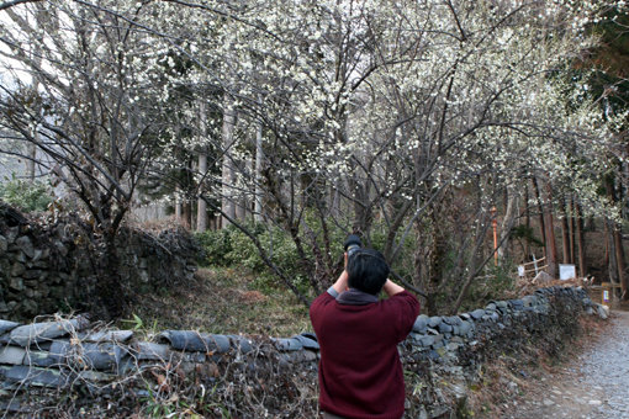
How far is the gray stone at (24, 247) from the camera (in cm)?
573.8
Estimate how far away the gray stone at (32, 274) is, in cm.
574.6
